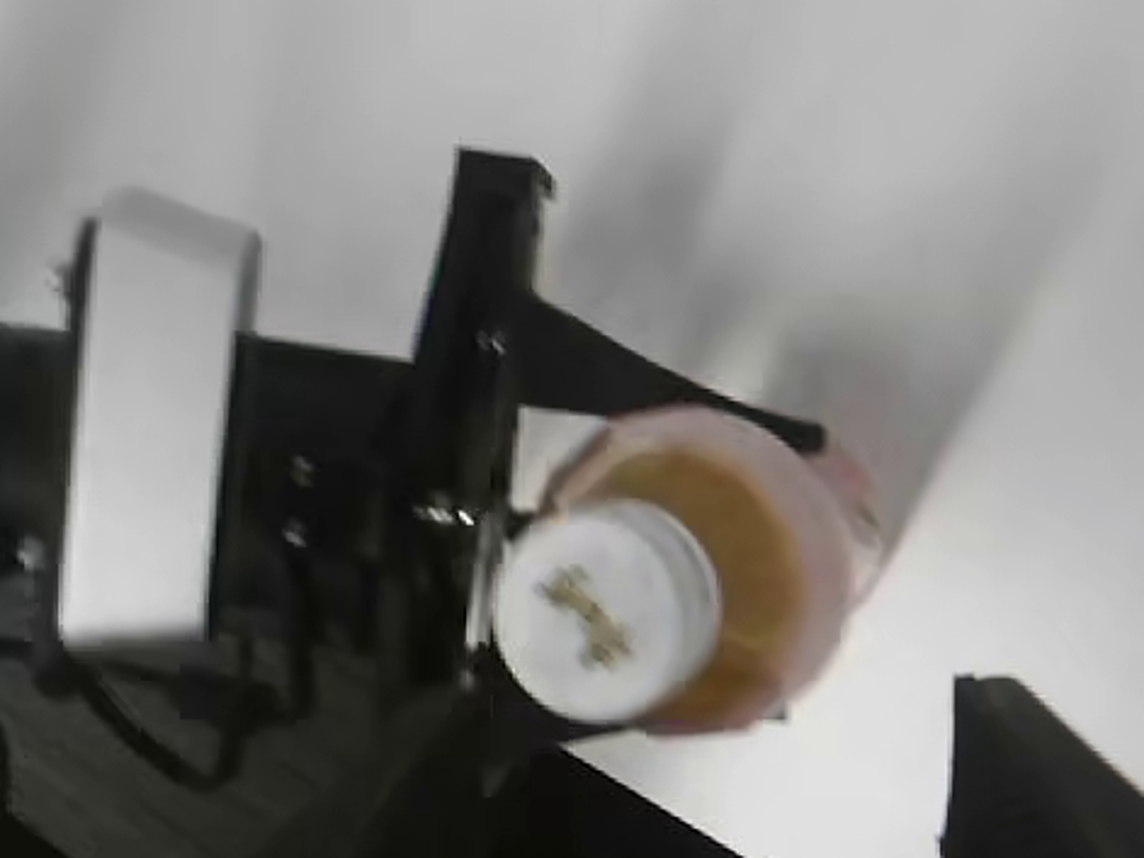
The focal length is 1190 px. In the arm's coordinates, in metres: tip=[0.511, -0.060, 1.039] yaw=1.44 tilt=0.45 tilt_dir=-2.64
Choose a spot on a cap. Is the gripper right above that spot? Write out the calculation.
Cap: pixel (606, 604)
Going straight down, the gripper lands at: (860, 619)
Offset right in the picture ≈ -0.026 m
Offset up in the picture ≈ 0.011 m
Picture right, in the arm's axes = (cos(yaw), sin(yaw)) = (cos(1.44), sin(1.44)) = (0.130, 0.991)
Picture up, in the arm's axes = (-sin(yaw), cos(yaw)) = (-0.991, 0.130)
Move = offset right × picture right + offset up × picture up = -0.026 × (0.130, 0.991) + 0.011 × (-0.991, 0.130) = (-0.014, -0.024) m
Goal = tip + move = (0.511, -0.060) + (-0.014, -0.024) = (0.497, -0.084) m
Distance to move = √((-0.014)² + (-0.024)²) = 0.028 m
Lined up (within 0.02 m)? 0.028 ≥ 0.02, so no
